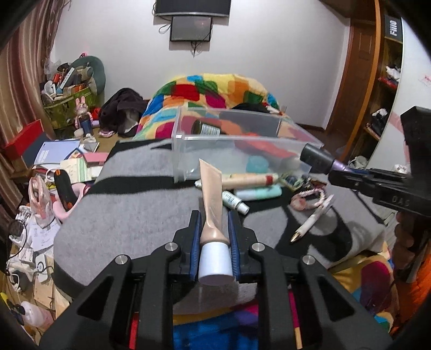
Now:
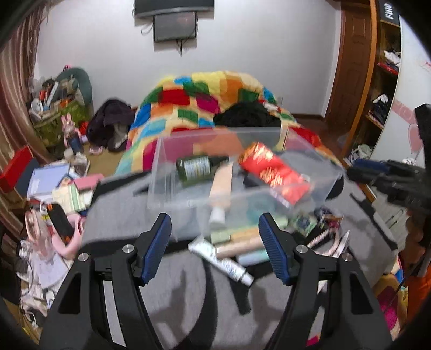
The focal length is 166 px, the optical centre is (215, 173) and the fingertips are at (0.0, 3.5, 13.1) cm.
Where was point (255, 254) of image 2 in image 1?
[251, 191]
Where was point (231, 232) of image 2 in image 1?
[232, 173]
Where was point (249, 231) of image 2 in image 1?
[248, 174]
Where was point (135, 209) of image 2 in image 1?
[151, 158]
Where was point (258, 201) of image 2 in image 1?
[256, 158]
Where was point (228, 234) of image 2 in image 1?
[229, 174]
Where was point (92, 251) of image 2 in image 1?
[106, 184]
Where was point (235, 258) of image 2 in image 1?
[233, 191]
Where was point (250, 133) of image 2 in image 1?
[251, 115]
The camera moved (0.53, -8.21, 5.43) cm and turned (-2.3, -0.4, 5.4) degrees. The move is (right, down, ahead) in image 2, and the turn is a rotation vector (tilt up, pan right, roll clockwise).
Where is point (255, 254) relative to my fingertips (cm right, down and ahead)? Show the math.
Match in image 1: (251, 191)
Lens distortion: too large to triangulate
Depth ≈ 17.0 cm
Right of the camera ≈ 4.5 cm
Down from the camera ≈ 9.2 cm
From the fingertips = (right, down, depth) − fingertips = (4.5, 9.2, 17.0) − (0.0, 3.5, 13.1) = (4.5, 5.7, 3.9) cm
If I closed now, would that point be between the fingertips? no
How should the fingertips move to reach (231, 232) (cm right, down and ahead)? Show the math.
Match in image 1: (232, 173)
Lens distortion: small
Without the rotation = (232, 173) rotated by (2.3, 0.4, -5.4) degrees = (233, 165)
Disparity in y = 165 − 232 = -67 px
Pixels from centre = 165 − 173 = -8 px
Depth = (focal length × move down − pixels from centre × move ahead) / disparity = (166 × (-8.21) − (-8) × 5.43) / (-67) = (-1362.86 − (-43.44)) / (-67) = -1319.42 / (-67) = 19.7 cm
Right of the camera ≈ 1.9 cm
Down from the camera ≈ 7.3 cm
From the fingertips = (right, down, depth) − fingertips = (1.9, 7.3, 19.7) − (0.0, 3.5, 13.1) = (1.9, 3.8, 6.6) cm
If I closed now, would that point be between the fingertips? no
